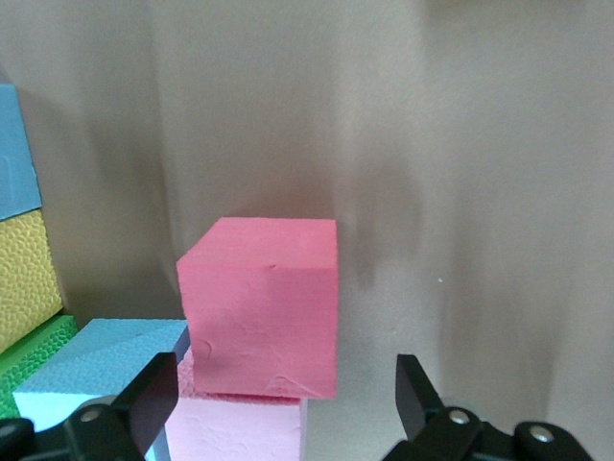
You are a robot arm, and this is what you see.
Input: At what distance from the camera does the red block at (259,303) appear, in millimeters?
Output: Around 134 mm.
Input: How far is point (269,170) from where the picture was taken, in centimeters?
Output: 18.2 cm.
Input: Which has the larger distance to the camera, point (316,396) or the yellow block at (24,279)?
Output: It's the yellow block at (24,279).
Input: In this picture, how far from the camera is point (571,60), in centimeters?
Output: The depth is 15.8 cm.
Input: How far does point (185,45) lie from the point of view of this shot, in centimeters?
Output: 16.5 cm, roughly.
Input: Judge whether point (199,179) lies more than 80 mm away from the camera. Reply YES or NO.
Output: YES
